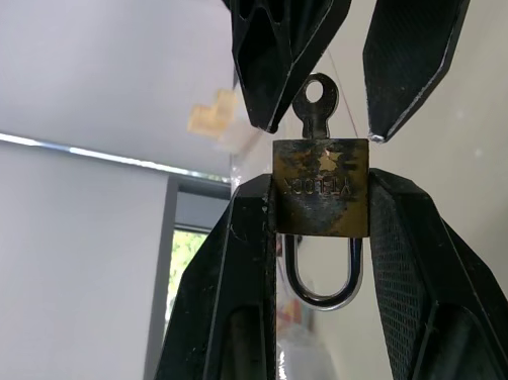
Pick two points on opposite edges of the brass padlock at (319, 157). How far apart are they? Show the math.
True size ≈ 6.3 cm
Edges: (319, 74), (321, 309)
Size in pixels = sqrt((321 - 319)^2 + (309 - 74)^2) = 235 px
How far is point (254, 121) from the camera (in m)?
0.105
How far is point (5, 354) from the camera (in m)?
0.683
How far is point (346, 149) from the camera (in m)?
0.093
